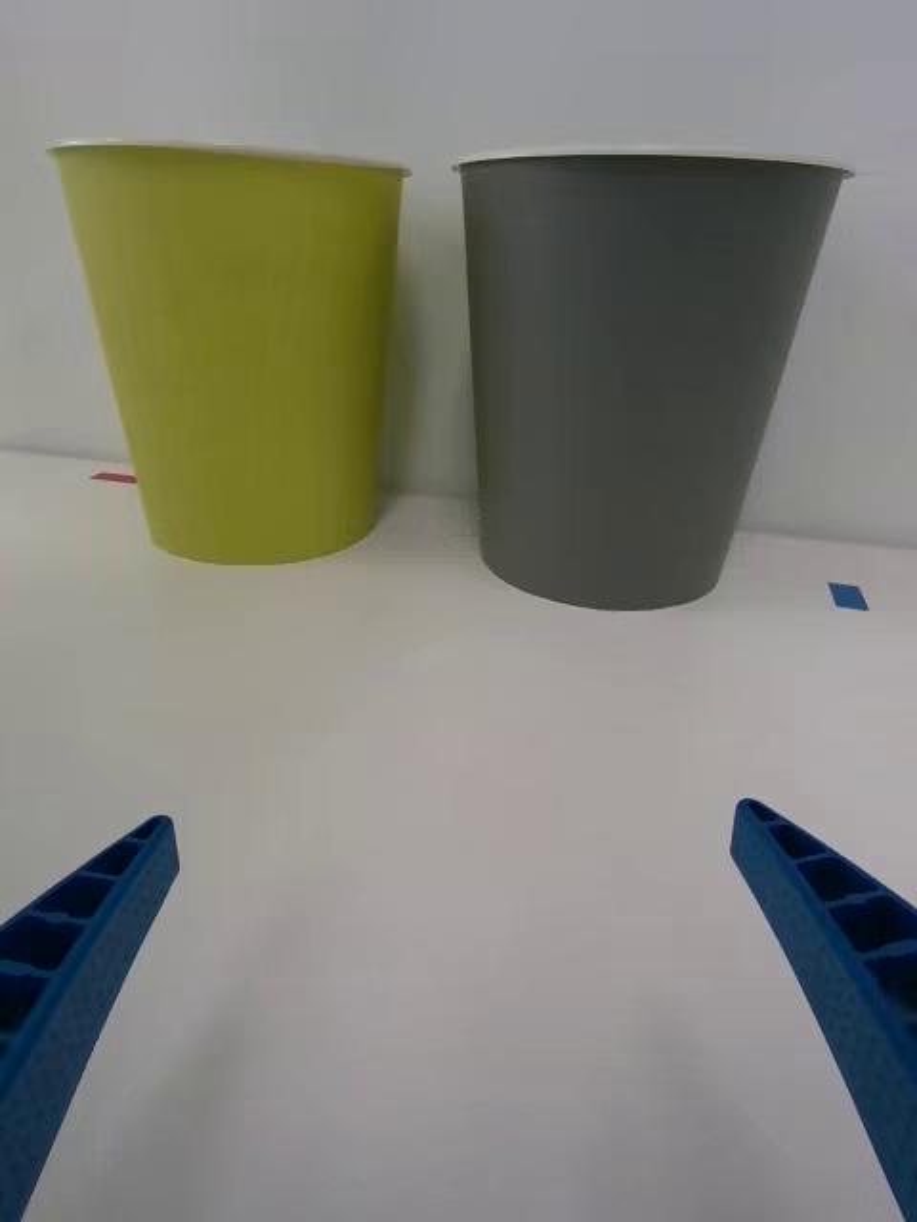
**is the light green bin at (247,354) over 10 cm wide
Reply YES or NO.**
YES

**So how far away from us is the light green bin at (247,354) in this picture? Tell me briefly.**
The light green bin at (247,354) has a depth from the camera of 41.0 cm.

